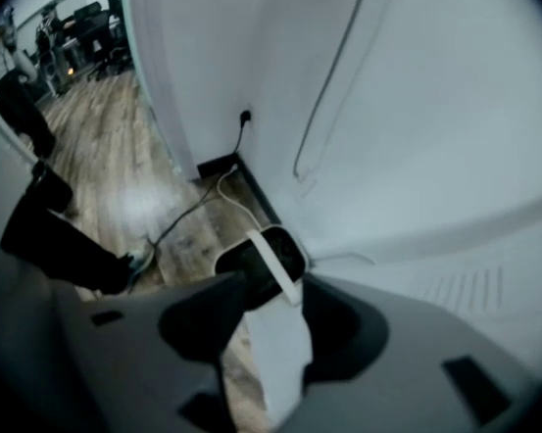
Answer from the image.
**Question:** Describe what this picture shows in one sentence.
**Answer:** A wide-angle view past grey and black gripper parts shows a dark container with a white strap on a wood-look floor beside a white wall, with a person's leg at the left and cables nearby.

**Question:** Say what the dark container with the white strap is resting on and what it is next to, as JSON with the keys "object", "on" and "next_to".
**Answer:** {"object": "dark container with white strap", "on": "floor", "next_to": "wall"}

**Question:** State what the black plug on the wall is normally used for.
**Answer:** Connecting a device to mains power

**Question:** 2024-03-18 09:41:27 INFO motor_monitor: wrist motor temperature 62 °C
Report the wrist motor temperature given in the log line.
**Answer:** The wrist motor temperature is 62 °C.

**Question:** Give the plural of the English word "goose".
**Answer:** Geese

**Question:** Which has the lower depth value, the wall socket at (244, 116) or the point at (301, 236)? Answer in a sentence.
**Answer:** The wall socket at (244, 116) sits closer.

